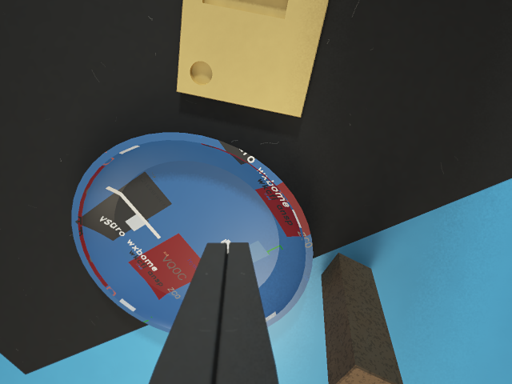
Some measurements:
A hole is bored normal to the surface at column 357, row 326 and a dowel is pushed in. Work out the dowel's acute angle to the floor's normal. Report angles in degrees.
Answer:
approx. 90 deg
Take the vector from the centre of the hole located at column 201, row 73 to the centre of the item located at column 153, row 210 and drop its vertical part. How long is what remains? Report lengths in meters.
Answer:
approx. 0.124 m
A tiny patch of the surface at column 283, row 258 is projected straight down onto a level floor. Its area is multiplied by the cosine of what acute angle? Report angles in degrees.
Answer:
approx. 34 deg
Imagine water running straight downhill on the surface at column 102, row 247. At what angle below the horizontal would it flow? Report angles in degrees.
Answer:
approx. 37 deg
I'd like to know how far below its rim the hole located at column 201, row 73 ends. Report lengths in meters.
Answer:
approx. 0.004 m
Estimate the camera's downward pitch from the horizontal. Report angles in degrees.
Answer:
approx. 63 deg
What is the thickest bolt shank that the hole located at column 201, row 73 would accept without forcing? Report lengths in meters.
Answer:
approx. 0.014 m
